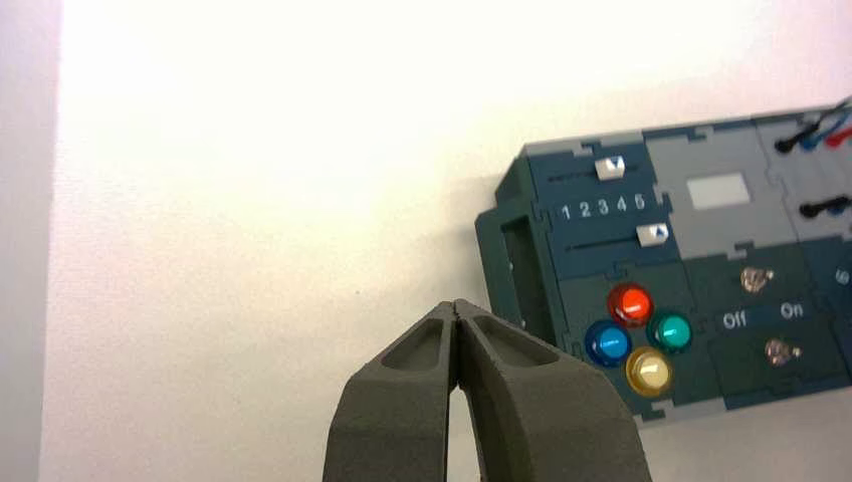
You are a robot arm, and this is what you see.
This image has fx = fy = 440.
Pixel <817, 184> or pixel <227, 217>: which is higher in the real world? pixel <817, 184>
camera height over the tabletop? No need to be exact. approx. 39 centimetres
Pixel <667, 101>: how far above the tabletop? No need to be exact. approx. 0 centimetres
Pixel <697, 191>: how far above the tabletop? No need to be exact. approx. 9 centimetres
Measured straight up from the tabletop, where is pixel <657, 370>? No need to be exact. approx. 9 centimetres
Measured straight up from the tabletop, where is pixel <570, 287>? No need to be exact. approx. 9 centimetres
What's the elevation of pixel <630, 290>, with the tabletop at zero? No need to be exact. approx. 9 centimetres
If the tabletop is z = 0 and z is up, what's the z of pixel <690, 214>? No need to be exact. approx. 9 centimetres
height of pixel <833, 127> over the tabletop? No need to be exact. approx. 9 centimetres
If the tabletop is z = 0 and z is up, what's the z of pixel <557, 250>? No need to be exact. approx. 9 centimetres
